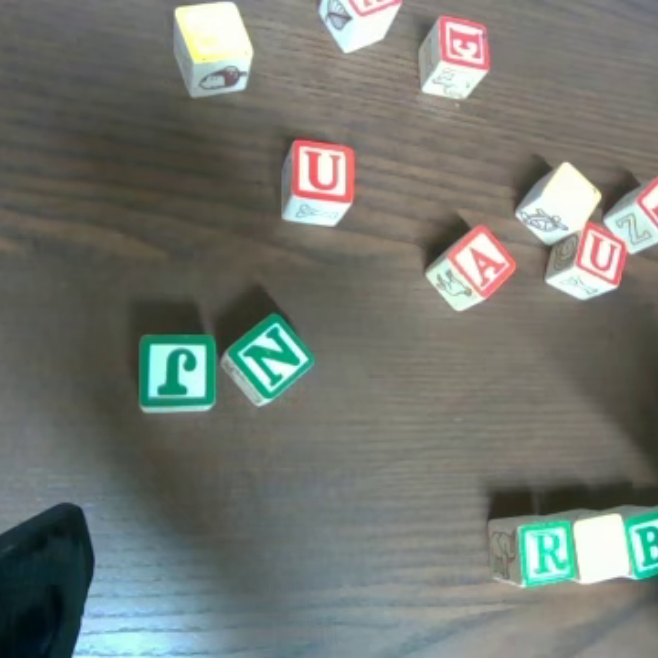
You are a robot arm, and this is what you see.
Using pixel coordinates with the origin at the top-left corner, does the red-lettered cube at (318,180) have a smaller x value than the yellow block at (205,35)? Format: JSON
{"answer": "no"}
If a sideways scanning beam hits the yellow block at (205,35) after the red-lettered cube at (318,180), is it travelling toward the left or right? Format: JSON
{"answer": "left"}
